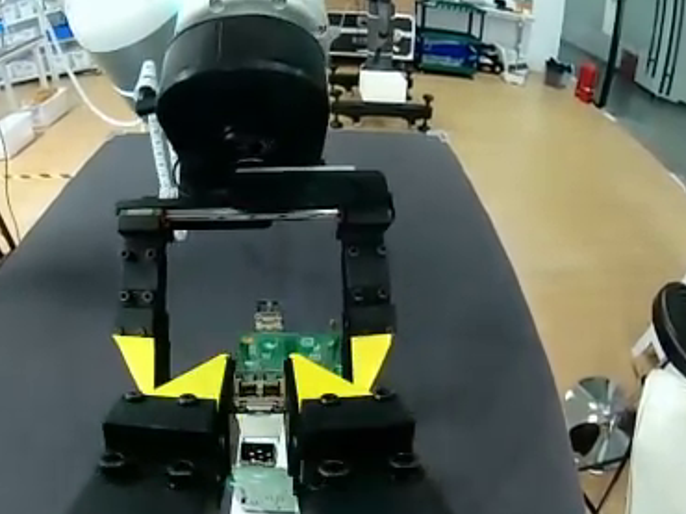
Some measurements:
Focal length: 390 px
Pixel (484, 128) lies at roughly 259.9 cm from the camera.
Out of pixel (356, 160) and pixel (4, 366), the one further from the camera is pixel (356, 160).
From the lens, pixel (264, 314) is about 20.3 cm away.
The distance from the camera to pixel (520, 305) is 42.2 cm.
Pixel (264, 314) and pixel (43, 77) are 440.4 cm apart.
Pixel (479, 351) has a depth from the camera of 37.6 cm.
The vector from pixel (484, 128) to pixel (520, 305) has a length of 251.9 cm.
Looking through the camera, pixel (43, 77) is about 284.0 cm away.
